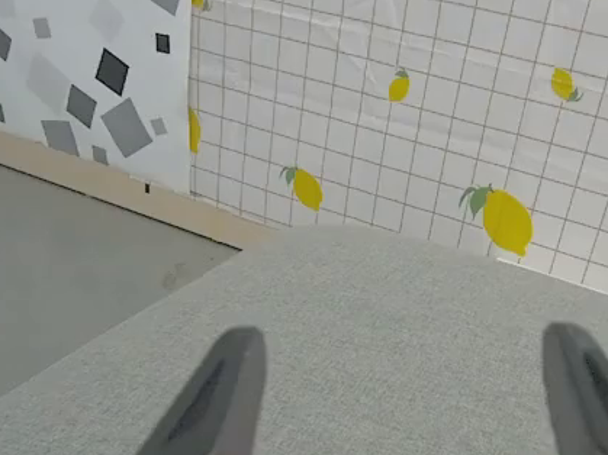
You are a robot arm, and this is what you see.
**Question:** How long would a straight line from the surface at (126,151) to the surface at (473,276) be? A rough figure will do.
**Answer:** 95 centimeters

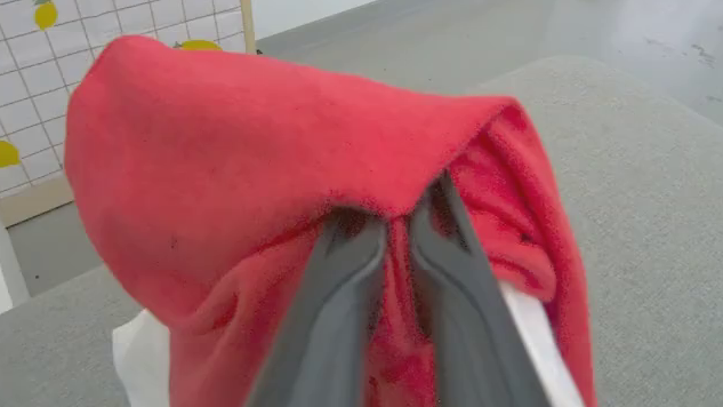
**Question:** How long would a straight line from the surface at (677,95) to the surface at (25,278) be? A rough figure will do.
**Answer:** 145 centimeters

